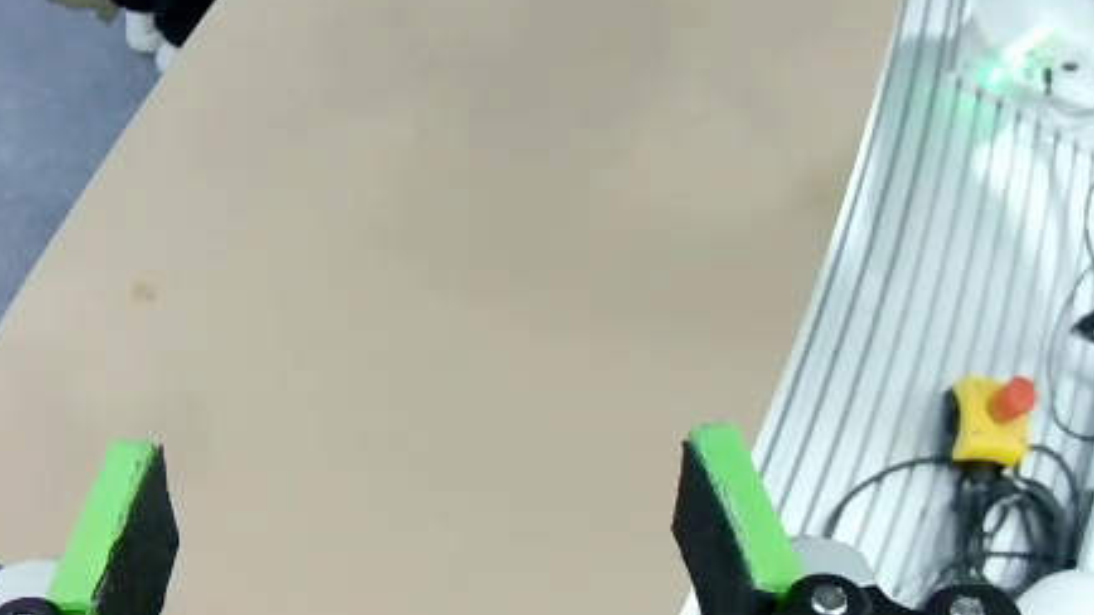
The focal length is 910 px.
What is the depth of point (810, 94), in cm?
78.5
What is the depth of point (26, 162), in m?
1.786
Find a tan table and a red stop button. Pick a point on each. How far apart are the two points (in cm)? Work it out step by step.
Tan table: at (480, 218), depth ~ 75.0 cm
Red stop button: at (1001, 407), depth ~ 72.6 cm
Gap in the image plane ~ 52.8 cm
Depth gap = 75.0 - 72.6 = 2.4 cm
Distance = sqrt(gap in the image plane**2 + depth gap**2) = sqrt(52.8**2 + 2.4**2) = 52.9 cm
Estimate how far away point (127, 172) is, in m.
0.776
